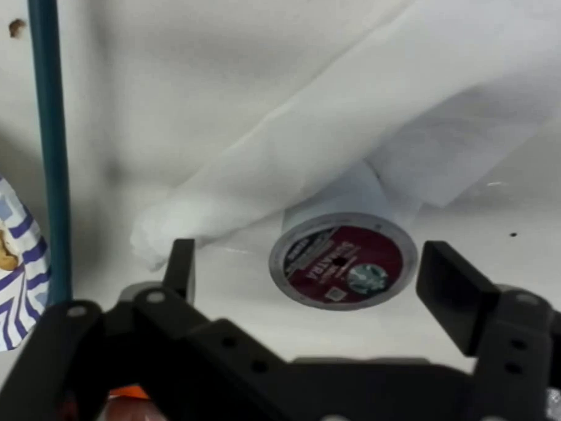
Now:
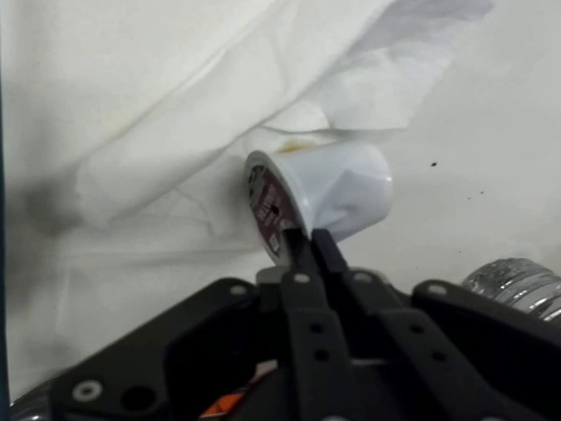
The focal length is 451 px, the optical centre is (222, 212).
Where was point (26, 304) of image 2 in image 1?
[106, 292]
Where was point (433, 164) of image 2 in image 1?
[513, 235]
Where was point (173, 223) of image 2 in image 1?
[223, 251]
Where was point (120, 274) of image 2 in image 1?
hidden
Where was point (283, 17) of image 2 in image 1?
[316, 97]
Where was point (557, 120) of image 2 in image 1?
out of view
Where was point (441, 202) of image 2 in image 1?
[522, 273]
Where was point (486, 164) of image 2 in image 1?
out of view
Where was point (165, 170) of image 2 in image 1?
[188, 227]
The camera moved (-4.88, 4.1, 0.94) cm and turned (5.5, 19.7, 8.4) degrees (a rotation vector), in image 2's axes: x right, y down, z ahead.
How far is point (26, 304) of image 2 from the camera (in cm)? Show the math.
Same point in image 1: (106, 292)
Lens distortion: small
Corrected for the turn = (106, 292) rotated by (-5.5, -19.7, -8.4) degrees = (-69, 388)
Disparity in x = -69 - 26 = -95 px
Pixels from centre = -69 - 222 = -291 px
Depth = (focal length * move right - pixels from centre * move ahead) / disparity = (451 * (-4.88) - (-291) * 0.94) / (-95) = (-2200.88 - (-273.54)) / (-95) = -1927.34 / (-95) = 20.3 cm
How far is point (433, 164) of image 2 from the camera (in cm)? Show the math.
Same point in image 1: (513, 235)
Lens distortion: small
Corrected for the turn = (513, 235) rotated by (-5.5, -19.7, -8.4) degrees = (332, 246)
Disparity in x = 332 - 433 = -101 px
Pixels from centre = 332 - 222 = 110 px
Depth = (focal length * move right - pixels from centre * move ahead) / disparity = (451 * (-4.88) - 110 * 0.94) / (-101) = (-2200.88 - 103.4) / (-101) = -2304.28 / (-101) = 22.8 cm
